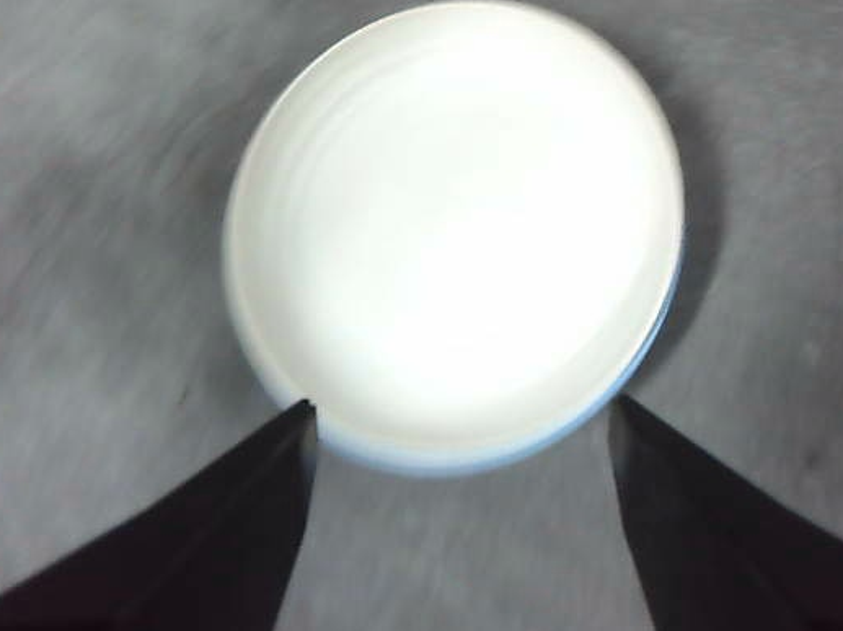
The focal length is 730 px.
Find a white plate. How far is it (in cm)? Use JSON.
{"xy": [455, 216], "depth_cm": 33.5}
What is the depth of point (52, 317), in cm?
39.8
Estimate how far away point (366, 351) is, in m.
0.328
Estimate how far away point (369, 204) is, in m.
0.350
